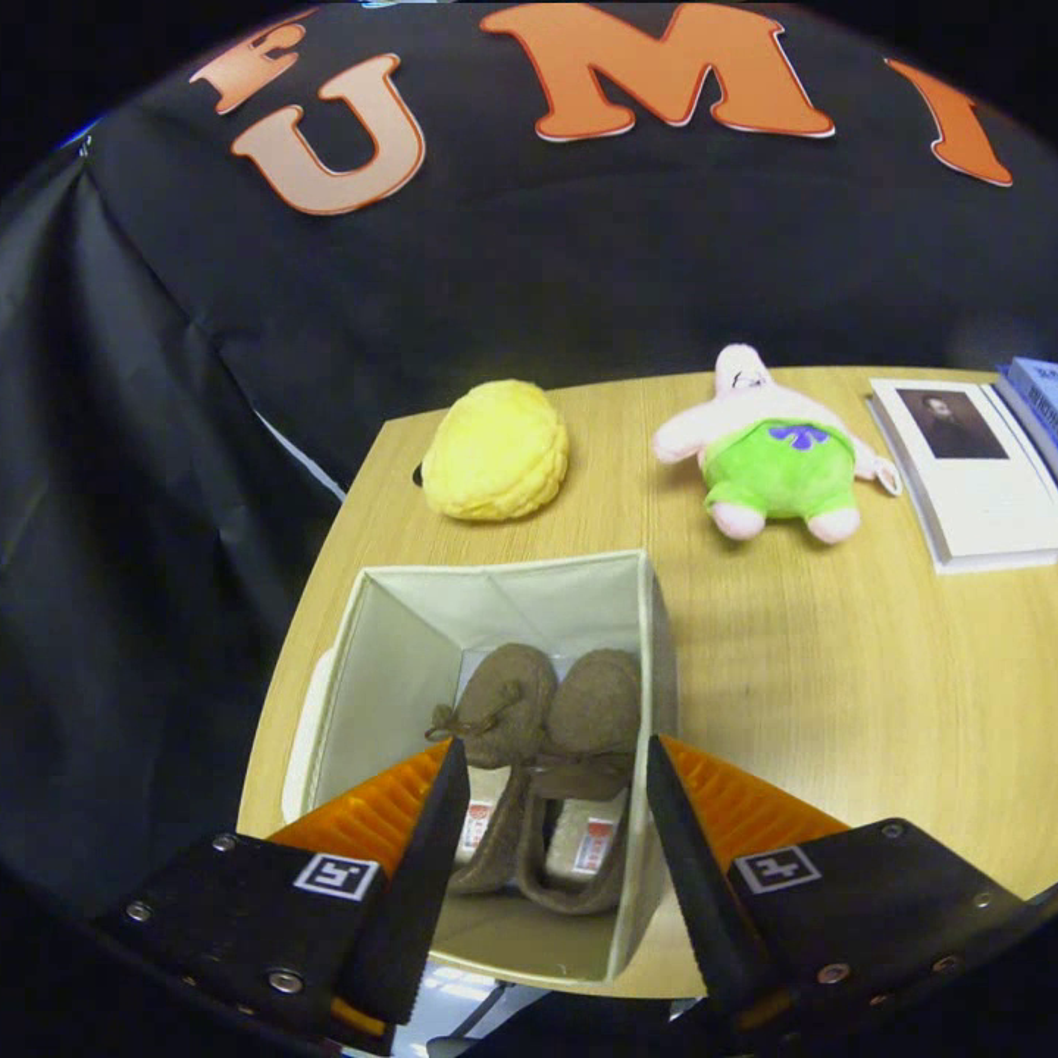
[request] To reach the plush toy at (775, 447), does the open box at (425, 626) need to go left or right, judging by the image?
[reply] right
[request] For the plush toy at (775, 447), the stationary target, which direction must the yellow cushion at (497, 450) be moved horizontally in the image?
[reply] right
[request] Is the yellow cushion at (497, 450) too wide for fingers limited to a 10 centimetres opening?
[reply] yes
[request] Against the open box at (425, 626), is the yellow cushion at (497, 450) down or up in the picture?
[reply] up
